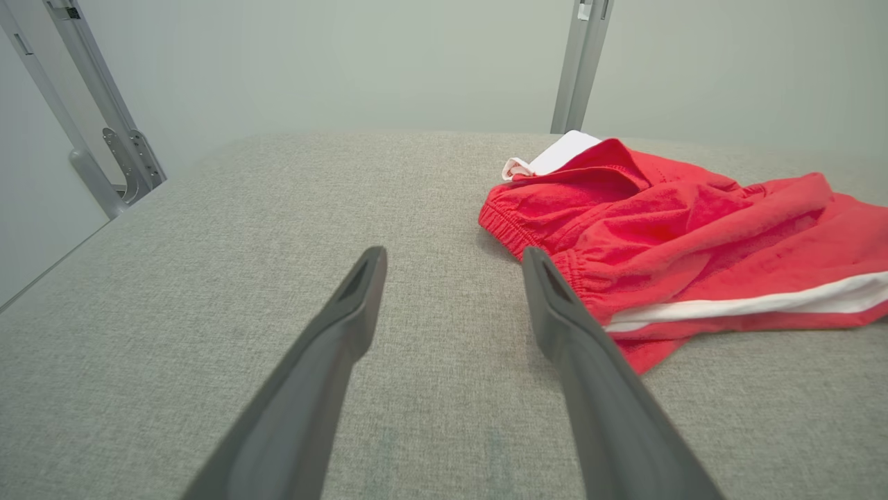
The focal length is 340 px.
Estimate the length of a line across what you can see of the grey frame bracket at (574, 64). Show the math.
Actual size ≈ 6.8 cm
Edges: (563, 62), (596, 69)
Apparent size = sqrt((596 - 563)^2 + (69 - 62)^2) = 34 px
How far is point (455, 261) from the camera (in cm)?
23.3
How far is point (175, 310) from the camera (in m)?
0.205
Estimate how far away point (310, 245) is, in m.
0.248
